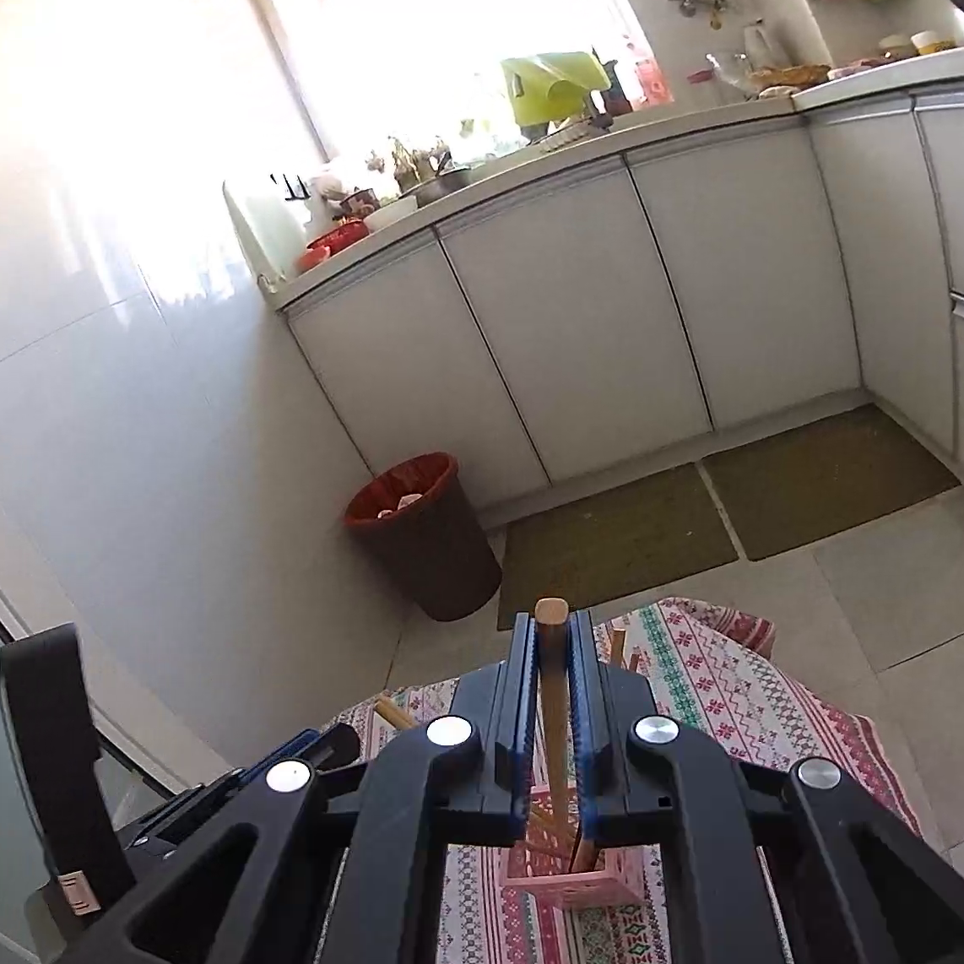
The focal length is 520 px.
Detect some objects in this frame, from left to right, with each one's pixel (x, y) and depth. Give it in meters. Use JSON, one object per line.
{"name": "red bowl", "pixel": [349, 231], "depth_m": 1.051}
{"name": "white bowl", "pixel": [384, 216], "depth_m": 1.084}
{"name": "brown trash can", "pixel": [416, 519], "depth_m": 0.960}
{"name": "yellow-green cloth", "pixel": [542, 89], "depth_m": 0.950}
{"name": "pink plastic basket", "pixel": [617, 878], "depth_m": 0.266}
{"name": "green floor mat", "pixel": [664, 527], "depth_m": 1.095}
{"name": "green floor mat", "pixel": [794, 488], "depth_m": 1.020}

